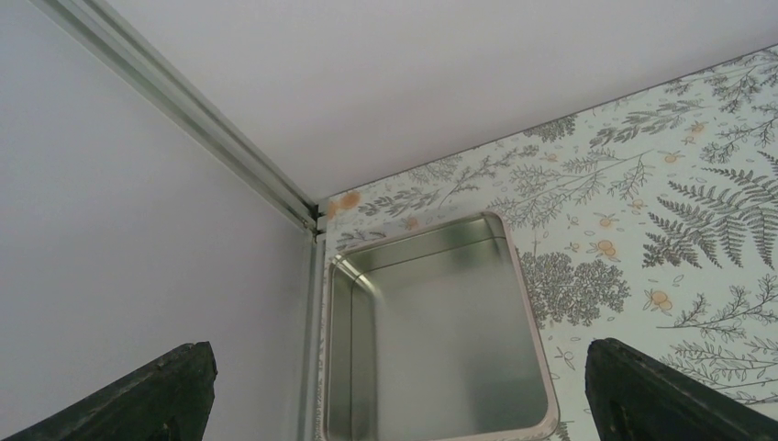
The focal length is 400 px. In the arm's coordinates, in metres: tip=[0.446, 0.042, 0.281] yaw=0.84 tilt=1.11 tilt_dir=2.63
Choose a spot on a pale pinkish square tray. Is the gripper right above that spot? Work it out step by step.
Pale pinkish square tray: pixel (526, 304)
Spot straight below the gripper: below the image
Gap right in the image ≈ 0.013 m
Gap up in the image ≈ 0.110 m
Image right, in the arm's axes = (cos(yaw), sin(yaw)) = (cos(0.84), sin(0.84)) = (0.667, 0.745)
Image up, in the arm's axes = (-sin(yaw), cos(yaw)) = (-0.745, 0.667)
Move = gap right · image right + gap up · image up = 0.013 · (0.667, 0.745) + 0.110 · (-0.745, 0.667) = (-0.073, 0.083) m
Target = tip + move = (0.446, 0.042) + (-0.073, 0.083) = (0.373, 0.125) m
Length of the move = √((-0.073)² + 0.083²) = 0.111 m
Lined up (within 0.02 m)? 0.111 ≥ 0.02, so no
